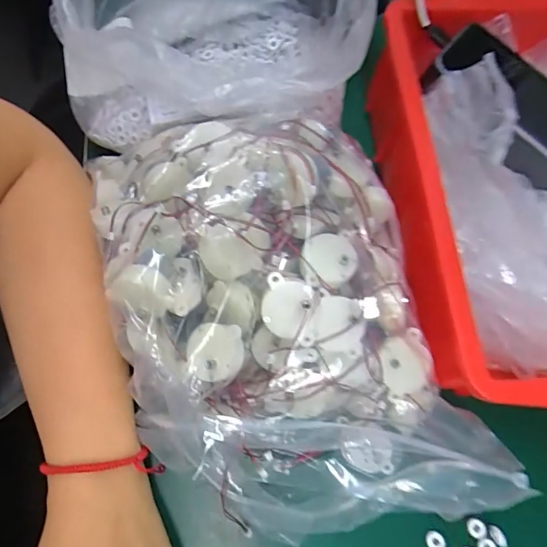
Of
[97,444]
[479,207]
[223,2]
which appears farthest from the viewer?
[223,2]

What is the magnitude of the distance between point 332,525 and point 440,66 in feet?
1.017

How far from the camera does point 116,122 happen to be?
315 mm

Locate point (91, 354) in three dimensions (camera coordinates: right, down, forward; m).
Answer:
(-0.114, 0.050, 0.251)

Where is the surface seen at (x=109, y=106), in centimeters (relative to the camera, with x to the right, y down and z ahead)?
(-13.1, -13.2, 32.0)

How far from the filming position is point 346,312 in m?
0.248

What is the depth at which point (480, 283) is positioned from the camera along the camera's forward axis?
293 mm

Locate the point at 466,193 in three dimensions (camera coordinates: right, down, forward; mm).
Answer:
(121, -52, 288)

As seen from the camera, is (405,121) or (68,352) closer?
(68,352)

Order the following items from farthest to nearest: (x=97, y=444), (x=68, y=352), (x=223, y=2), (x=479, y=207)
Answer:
1. (x=223, y=2)
2. (x=479, y=207)
3. (x=68, y=352)
4. (x=97, y=444)

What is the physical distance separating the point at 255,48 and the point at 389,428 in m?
0.309

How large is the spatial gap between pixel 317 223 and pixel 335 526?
18.1 centimetres

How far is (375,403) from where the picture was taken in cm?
26.6

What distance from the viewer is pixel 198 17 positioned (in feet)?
1.078

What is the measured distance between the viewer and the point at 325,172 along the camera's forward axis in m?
0.249

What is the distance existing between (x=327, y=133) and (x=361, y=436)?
0.618 feet

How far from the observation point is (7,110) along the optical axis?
25.8 centimetres

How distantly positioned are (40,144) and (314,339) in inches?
8.67

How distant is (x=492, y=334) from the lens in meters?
0.297

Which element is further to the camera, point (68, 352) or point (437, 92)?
point (437, 92)

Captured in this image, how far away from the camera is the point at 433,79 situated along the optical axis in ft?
1.033

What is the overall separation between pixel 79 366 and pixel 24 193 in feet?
0.373

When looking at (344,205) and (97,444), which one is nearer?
(97,444)
